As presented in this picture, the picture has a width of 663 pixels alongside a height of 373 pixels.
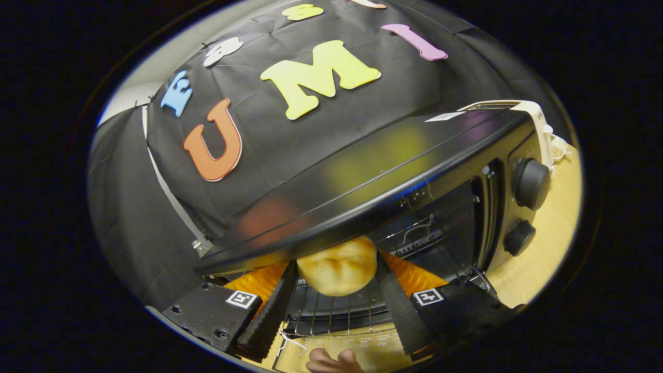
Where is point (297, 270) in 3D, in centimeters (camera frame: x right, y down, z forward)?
(-3.2, 7.7, 12.0)

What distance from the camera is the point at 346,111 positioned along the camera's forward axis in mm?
442

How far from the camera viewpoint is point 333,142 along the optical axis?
1.529ft

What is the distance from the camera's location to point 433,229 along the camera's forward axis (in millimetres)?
187

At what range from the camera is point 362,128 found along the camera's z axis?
0.45 meters

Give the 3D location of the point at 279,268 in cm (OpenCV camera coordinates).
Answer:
(-4.6, 7.2, 11.4)

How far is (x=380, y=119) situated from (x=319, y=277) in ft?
1.55

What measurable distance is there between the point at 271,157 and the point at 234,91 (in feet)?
1.25

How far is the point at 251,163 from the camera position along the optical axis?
49.6 centimetres

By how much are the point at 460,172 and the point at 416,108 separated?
0.49 metres

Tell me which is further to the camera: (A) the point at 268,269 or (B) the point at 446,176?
(A) the point at 268,269

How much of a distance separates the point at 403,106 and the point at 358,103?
5.57 inches

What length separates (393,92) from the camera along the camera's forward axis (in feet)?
1.34

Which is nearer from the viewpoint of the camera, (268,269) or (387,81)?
(268,269)

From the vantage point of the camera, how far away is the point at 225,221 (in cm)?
55.7

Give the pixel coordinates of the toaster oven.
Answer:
(394, 171)

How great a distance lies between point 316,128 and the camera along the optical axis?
46.2 centimetres

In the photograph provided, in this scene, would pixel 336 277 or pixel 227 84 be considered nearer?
pixel 336 277
